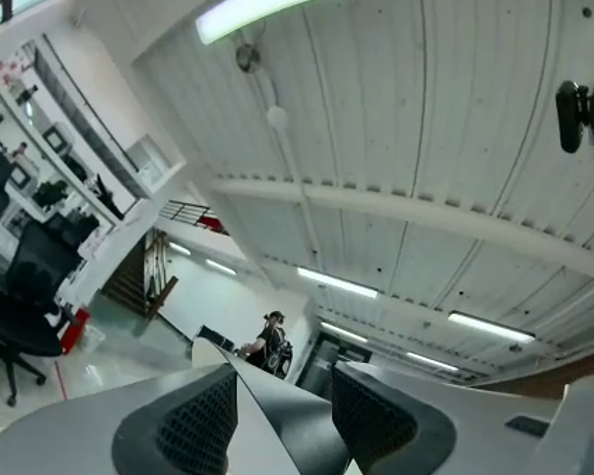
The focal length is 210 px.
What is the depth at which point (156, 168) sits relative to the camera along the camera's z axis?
763.0 cm

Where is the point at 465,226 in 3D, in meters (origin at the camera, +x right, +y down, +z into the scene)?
(1.396, -0.125, 1.521)

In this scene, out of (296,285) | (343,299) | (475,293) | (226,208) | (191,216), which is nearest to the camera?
(475,293)

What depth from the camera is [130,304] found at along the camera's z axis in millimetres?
3814

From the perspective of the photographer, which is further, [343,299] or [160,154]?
[160,154]

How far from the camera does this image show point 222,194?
323.1cm

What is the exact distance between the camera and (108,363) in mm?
1656

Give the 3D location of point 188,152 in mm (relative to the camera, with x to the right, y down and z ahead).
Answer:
(-1417, -1171, 2546)

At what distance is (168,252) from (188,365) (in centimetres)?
419.1

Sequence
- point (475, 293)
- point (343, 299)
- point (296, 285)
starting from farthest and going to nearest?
point (296, 285), point (343, 299), point (475, 293)

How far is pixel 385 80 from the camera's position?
48.14 inches

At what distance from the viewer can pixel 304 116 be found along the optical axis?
1723 mm

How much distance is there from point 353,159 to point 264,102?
945 mm

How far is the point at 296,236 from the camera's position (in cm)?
326.1

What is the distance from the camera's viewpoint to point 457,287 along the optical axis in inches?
91.54

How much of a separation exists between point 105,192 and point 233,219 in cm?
213.9

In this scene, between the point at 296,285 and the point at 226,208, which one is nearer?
the point at 226,208

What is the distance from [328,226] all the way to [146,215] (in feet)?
7.416

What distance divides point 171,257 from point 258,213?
4.741 m

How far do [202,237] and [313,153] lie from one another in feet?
14.350

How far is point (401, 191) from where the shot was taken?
182.7cm

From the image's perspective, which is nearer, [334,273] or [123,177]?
[123,177]

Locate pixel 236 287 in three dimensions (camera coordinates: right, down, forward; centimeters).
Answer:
(-160.0, 131.5, 527.9)
